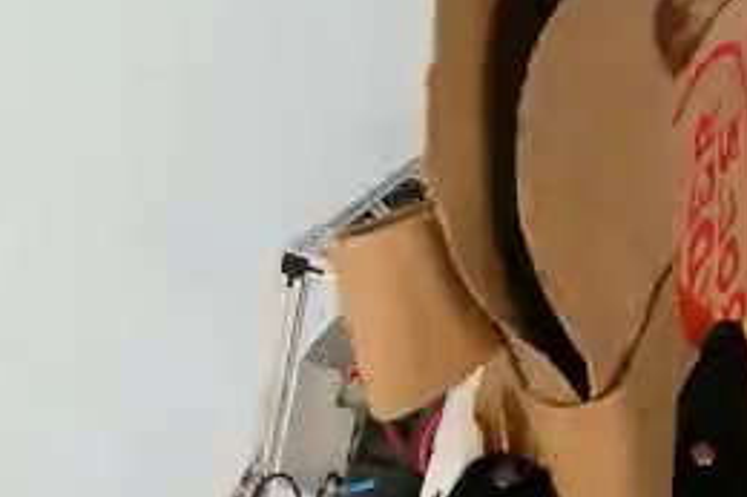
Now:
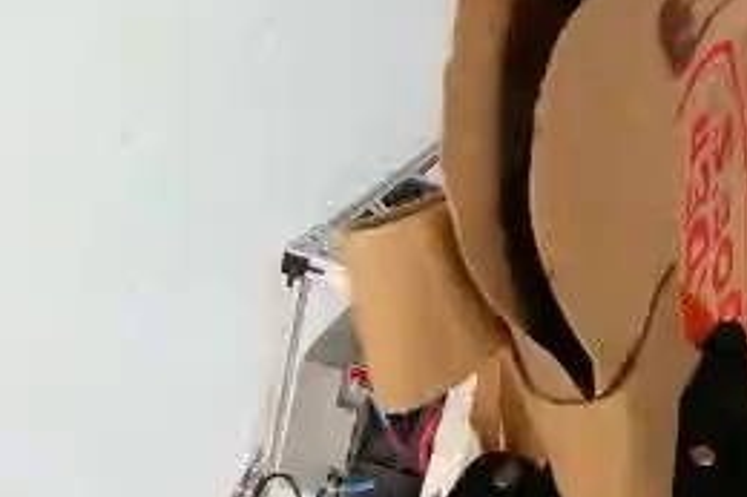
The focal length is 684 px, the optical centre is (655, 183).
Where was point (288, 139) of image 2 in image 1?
[316, 77]
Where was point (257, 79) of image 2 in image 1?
[284, 14]
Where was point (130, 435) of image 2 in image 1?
[148, 390]
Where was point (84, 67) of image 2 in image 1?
[105, 2]
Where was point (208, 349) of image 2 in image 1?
[229, 299]
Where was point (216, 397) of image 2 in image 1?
[238, 350]
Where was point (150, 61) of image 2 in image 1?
out of view
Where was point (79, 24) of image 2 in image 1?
out of view
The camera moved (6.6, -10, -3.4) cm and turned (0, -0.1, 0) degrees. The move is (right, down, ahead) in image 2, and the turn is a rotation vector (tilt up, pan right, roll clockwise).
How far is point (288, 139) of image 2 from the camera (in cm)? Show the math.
Same point in image 1: (316, 77)
Lens distortion: small
Without the rotation = (316, 77) rotated by (0, 0.1, 0) degrees = (317, 77)
Shift in y = 77 - 139 = -62 px
Pixels from centre = 77 - 183 = -106 px
Depth = (focal length * move down - pixels from centre * move ahead) / shift = (684 * (-10) - (-106) * (-3.4)) / (-62) = (-6840 - 360.4) / (-62) = -7200.4 / (-62) = 116.1 cm
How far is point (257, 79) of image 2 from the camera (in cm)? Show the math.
Same point in image 1: (284, 14)
Lens distortion: small
Without the rotation = (284, 14) rotated by (0, 0.1, 0) degrees = (286, 14)
Shift in y = 14 - 79 = -65 px
Pixels from centre = 14 - 183 = -169 px
Depth = (focal length * move down - pixels from centre * move ahead) / shift = (684 * (-10) - (-169) * (-3.4)) / (-65) = (-6840 - 574.6) / (-65) = -7414.6 / (-65) = 114.1 cm
